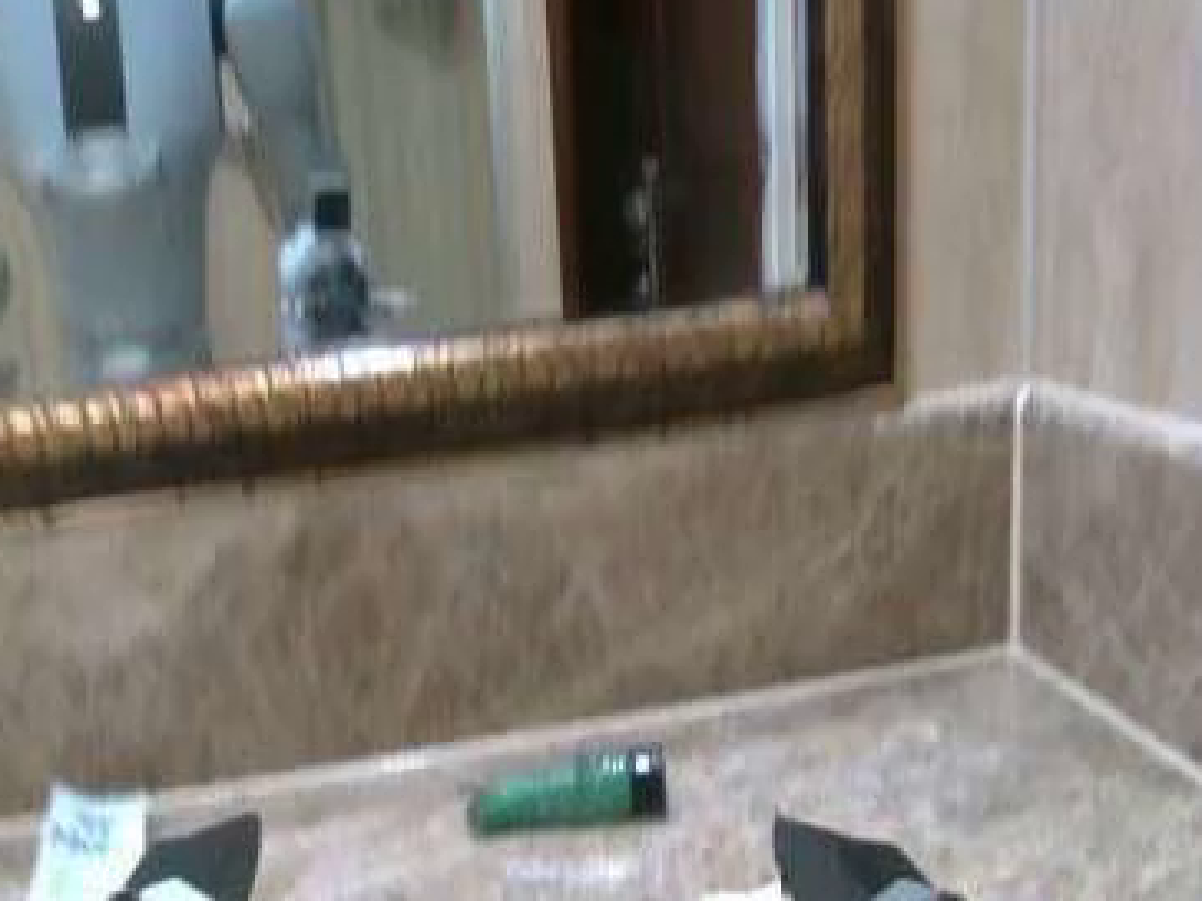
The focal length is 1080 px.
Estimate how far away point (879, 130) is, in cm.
60.5
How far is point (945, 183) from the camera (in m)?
0.63
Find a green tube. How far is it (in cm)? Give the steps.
Location: (567, 793)
Opposite edges: (473, 802), (664, 783)
Apparent size = √((664 − 473)² + (802 − 783)²) = 192 px
True size ≈ 9.7 cm
Distance = focal length × true size ÷ apparent size = 1080 × 9.7 ÷ 192 = 54.6 cm
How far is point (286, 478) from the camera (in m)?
0.60
